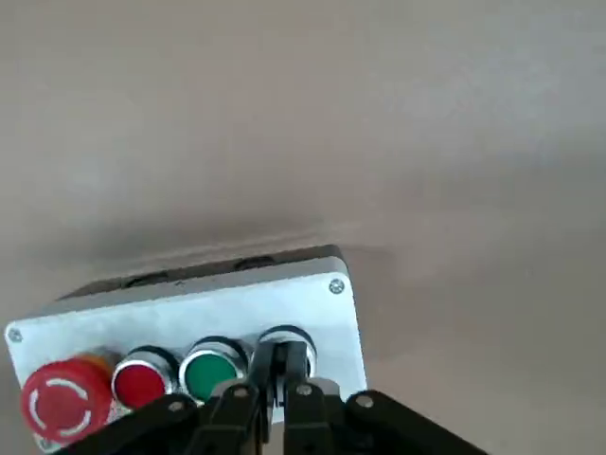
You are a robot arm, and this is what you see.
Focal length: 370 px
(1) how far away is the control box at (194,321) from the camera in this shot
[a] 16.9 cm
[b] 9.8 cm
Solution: [a] 16.9 cm
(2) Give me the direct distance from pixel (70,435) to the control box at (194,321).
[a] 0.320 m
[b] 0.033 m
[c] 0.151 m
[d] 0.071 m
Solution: [d] 0.071 m
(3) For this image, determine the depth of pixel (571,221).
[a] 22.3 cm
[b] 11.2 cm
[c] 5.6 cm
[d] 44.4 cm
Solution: [a] 22.3 cm
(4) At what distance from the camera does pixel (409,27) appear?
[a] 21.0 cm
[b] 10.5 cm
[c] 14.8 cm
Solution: [a] 21.0 cm
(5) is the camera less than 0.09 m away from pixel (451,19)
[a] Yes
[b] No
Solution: [b] No
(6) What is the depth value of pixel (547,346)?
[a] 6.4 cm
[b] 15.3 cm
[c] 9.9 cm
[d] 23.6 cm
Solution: [d] 23.6 cm
